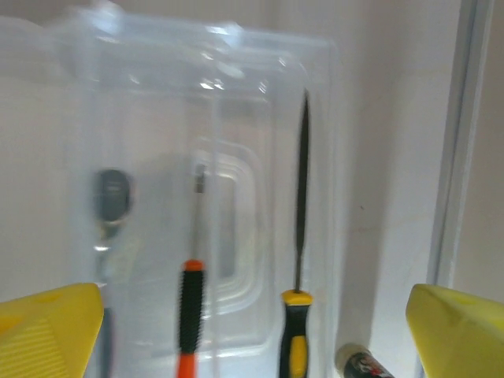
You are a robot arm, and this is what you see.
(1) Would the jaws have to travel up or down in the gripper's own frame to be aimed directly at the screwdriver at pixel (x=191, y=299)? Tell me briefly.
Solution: The gripper should go down.
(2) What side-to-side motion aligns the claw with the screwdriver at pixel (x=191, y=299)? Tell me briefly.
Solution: 3 centimeters left.
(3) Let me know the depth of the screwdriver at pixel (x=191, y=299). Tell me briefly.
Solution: The screwdriver at pixel (x=191, y=299) sits about 16 centimeters away.
